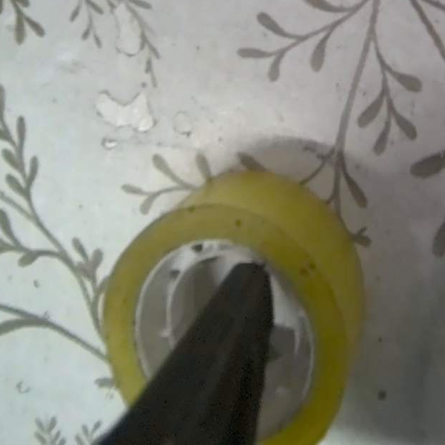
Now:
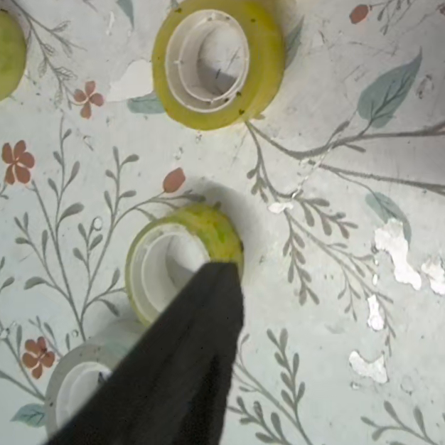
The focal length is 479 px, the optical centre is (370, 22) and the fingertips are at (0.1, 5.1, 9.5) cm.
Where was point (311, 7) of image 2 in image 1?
out of view
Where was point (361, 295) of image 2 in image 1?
[104, 7]
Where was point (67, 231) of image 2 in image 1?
out of view
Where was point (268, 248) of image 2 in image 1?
out of view
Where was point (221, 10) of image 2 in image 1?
out of view
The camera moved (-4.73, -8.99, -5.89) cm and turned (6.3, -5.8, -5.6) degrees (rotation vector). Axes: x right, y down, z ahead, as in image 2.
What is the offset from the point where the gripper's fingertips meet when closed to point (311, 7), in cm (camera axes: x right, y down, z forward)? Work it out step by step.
Match in image 1: out of view, so can't triangulate
Depth ≈ 19.2 cm
Right of the camera = (x − centre x) × depth / focal length = (311 − 370) × 19.2 / 479 = -2.4 cm
Down from the camera = (y − centre y) × depth / focal length = (7 − 22) × 19.2 / 479 = -0.6 cm
From the fingertips = (right, down, depth) − fingertips = (-2.4, -0.6, 19.2) − (0.1, 5.1, 9.5) = (-2.5, -5.7, 9.7) cm
Between the fingers? no
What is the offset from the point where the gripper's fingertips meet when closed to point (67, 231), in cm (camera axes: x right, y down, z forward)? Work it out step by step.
Match in image 1: out of view, so can't triangulate
Depth ≈ 21.1 cm
Right of the camera ≈ -13.4 cm
Down from the camera ≈ 8.6 cm
From the fingertips = (right, down, depth) − fingertips = (-13.4, 8.6, 21.1) − (0.1, 5.1, 9.5) = (-13.5, 3.5, 11.6) cm
Between the fingers? no
